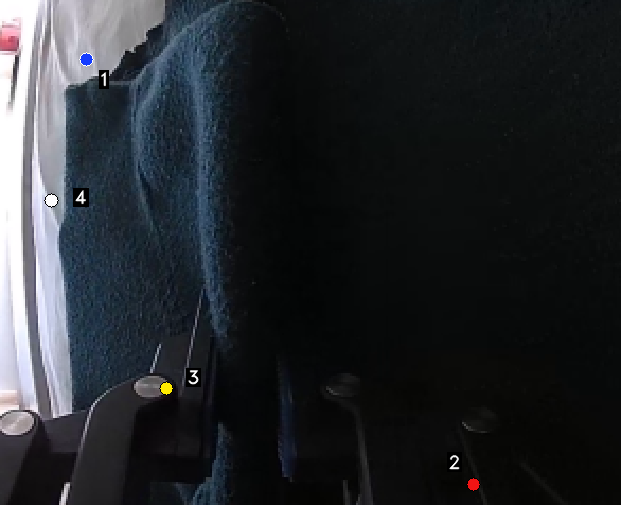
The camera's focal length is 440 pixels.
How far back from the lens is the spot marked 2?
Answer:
6.3 centimetres
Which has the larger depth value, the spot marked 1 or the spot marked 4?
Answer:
The spot marked 4
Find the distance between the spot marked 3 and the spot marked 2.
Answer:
5.8 centimetres
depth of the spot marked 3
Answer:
7.9 centimetres
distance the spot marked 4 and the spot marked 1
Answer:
17.7 centimetres
